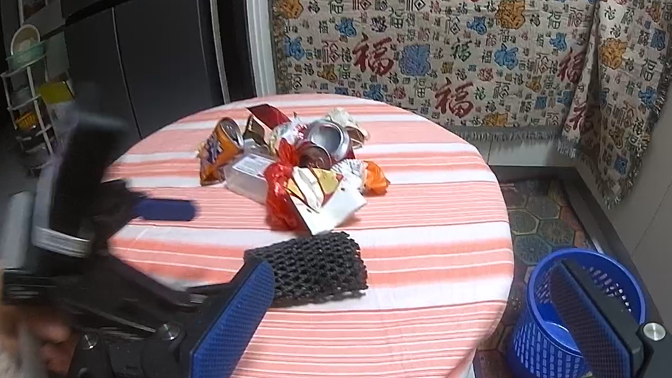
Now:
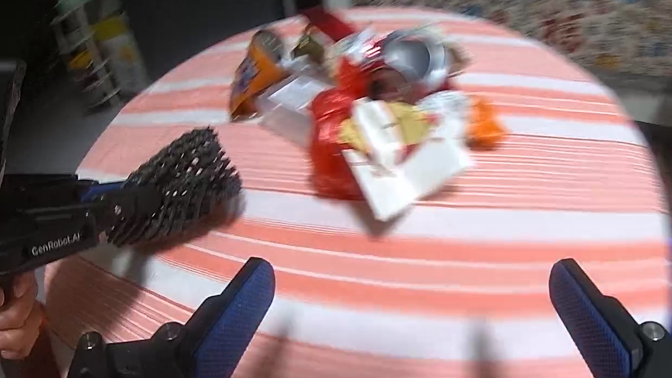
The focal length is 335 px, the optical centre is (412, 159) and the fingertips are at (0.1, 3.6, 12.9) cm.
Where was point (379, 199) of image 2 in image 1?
[312, 227]
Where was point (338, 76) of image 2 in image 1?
[280, 152]
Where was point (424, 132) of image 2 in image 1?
[336, 185]
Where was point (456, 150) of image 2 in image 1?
[355, 196]
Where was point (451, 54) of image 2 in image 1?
[354, 134]
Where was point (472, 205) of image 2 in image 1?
[368, 228]
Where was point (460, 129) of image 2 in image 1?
[358, 183]
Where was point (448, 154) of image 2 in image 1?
[350, 198]
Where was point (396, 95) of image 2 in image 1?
[318, 164]
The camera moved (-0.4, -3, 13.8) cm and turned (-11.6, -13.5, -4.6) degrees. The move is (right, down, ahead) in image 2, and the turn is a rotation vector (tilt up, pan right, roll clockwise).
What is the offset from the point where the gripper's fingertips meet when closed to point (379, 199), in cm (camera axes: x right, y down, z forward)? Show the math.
Same point in image 1: (312, 227)
Lens distortion: small
Corrected for the turn = (312, 227) rotated by (11.6, 13.5, 4.6) degrees = (393, 152)
Disparity in y = 152 - 199 = -47 px
Pixels from centre = 152 - 159 = -7 px
Depth = (focal length * move down - pixels from centre * move ahead) / disparity = (335 * (-3) - (-7) * 13.8) / (-47) = (-1005 - (-96.6)) / (-47) = -908.4 / (-47) = 19.3 cm
Right of the camera = (x - centre x) * depth / focal length = (379 - 412) * 19.3 / 335 = -1.9 cm
Down from the camera = (y - centre y) * depth / focal length = (199 - 159) * 19.3 / 335 = 2.3 cm
Offset = (right, down, depth) - fingertips = (-1.9, 2.3, 19.3) - (0.1, 3.6, 12.9) = (-2.0, -1.3, 6.4) cm
Would the fingertips close on that exact spot? no
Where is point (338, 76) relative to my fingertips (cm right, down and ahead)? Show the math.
Same point in image 1: (280, 152)
Lens distortion: too large to triangulate
Estimated depth: about 24.8 cm
Right of the camera: about -5.6 cm
Down from the camera: about -6.4 cm
Offset = (right, down, depth) - fingertips = (-5.6, -6.4, 24.8) - (0.1, 3.6, 12.9) = (-5.7, -10.0, 11.9) cm
Would the fingertips close on that exact spot? no
